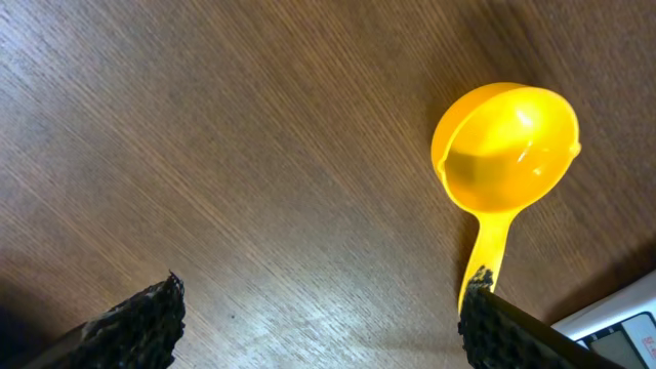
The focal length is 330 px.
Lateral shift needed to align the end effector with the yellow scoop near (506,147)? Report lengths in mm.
97 right
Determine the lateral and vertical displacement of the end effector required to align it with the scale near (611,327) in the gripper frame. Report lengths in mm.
182 right; 102 down
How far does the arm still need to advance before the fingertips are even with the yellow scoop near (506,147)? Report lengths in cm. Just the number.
10
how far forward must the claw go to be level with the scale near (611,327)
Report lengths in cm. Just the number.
8
